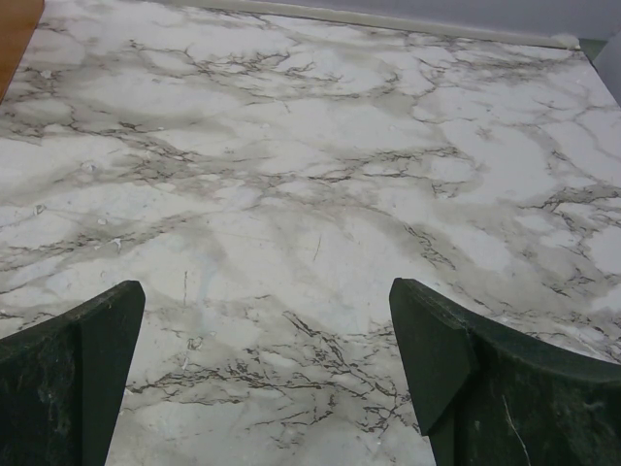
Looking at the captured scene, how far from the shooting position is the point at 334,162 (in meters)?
0.312

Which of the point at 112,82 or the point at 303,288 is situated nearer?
the point at 303,288

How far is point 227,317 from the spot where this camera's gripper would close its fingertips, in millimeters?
88

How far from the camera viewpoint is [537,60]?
44.4 cm

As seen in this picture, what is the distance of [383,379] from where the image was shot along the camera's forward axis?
0.717 feet

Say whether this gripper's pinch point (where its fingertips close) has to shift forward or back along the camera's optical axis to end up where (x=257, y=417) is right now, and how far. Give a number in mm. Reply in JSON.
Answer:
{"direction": "forward", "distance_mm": 50}

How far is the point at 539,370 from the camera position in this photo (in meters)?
0.070

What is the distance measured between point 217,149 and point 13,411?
0.251 m

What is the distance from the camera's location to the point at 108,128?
30.5 cm

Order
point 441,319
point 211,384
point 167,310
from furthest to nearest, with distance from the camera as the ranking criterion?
1. point 167,310
2. point 211,384
3. point 441,319

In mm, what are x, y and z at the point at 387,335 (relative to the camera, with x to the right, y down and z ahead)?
(42, 56, 234)

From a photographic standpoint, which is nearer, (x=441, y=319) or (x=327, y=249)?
(x=441, y=319)

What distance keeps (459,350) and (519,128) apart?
12.95 inches

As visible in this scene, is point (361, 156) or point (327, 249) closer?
point (327, 249)

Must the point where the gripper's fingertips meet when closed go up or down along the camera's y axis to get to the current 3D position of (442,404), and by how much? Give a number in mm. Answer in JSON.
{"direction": "down", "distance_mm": 23}

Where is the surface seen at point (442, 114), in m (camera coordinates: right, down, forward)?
(0.113, -0.101, 0.366)

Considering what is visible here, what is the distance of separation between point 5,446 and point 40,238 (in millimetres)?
204

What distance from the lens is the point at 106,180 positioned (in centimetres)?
27.5

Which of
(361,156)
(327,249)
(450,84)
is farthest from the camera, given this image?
(450,84)

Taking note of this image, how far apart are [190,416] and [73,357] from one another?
0.377ft

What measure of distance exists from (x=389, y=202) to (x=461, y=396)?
20.9cm

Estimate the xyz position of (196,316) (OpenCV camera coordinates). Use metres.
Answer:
(-0.062, 0.045, 0.225)

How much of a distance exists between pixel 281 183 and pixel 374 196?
0.213 ft

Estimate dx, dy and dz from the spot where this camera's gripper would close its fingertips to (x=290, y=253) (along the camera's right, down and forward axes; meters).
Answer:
(0.003, -0.007, 0.110)

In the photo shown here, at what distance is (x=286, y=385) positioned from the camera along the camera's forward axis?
0.687 feet

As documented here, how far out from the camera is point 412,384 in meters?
0.129

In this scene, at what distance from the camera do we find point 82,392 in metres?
0.100
